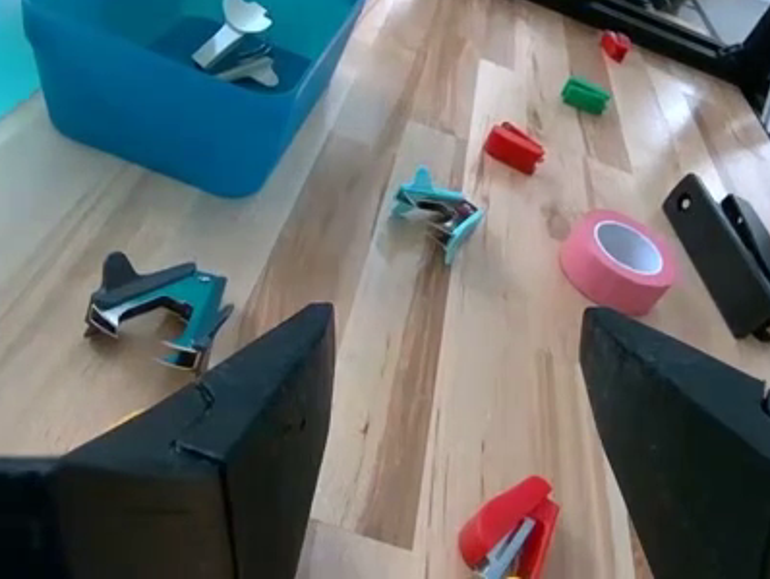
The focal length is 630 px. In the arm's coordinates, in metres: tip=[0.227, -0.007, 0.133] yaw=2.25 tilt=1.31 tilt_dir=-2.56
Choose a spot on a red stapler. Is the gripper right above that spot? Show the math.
Red stapler: pixel (509, 529)
Spot straight below the gripper: below the picture
Gap right in the picture ~ 0.067 m
Gap up in the picture ~ 0.038 m
Picture right, in the arm's axes = (cos(yaw), sin(yaw)) = (cos(2.25), sin(2.25)) = (-0.628, 0.778)
Picture up, in the arm's axes = (-sin(yaw), cos(yaw)) = (-0.778, -0.628)
Move = gap right * picture right + gap up * picture up = 0.067 * (-0.628, 0.778) + 0.038 * (-0.778, -0.628) = (-0.072, 0.028) m
Goal = tip + move = (0.227, -0.007) + (-0.072, 0.028) = (0.155, 0.021) m
Length of the move = sqrt((-0.072)**2 + 0.028**2) = 0.077 m
Lined up (within 0.02 m)? 0.077 >= 0.02, so no
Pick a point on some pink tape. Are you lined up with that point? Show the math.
Pink tape: pixel (618, 266)
Spot straight below the gripper: below the picture
Gap right in the picture ~ 0.143 m
Gap up in the picture ~ 0.188 m
Picture right, in the arm's axes = (cos(yaw), sin(yaw)) = (cos(2.25), sin(2.25)) = (-0.628, 0.778)
Picture up, in the arm's axes = (-sin(yaw), cos(yaw)) = (-0.778, -0.628)
Move = gap right * picture right + gap up * picture up = 0.143 * (-0.628, 0.778) + 0.188 * (-0.778, -0.628) = (-0.236, -0.007) m
Goal = tip + move = (0.227, -0.007) + (-0.236, -0.007) = (-0.009, -0.014) m
Length of the move = sqrt((-0.236)**2 + (-0.007)**2) = 0.236 m
Lined up (within 0.02 m)? 0.236 >= 0.02, so no
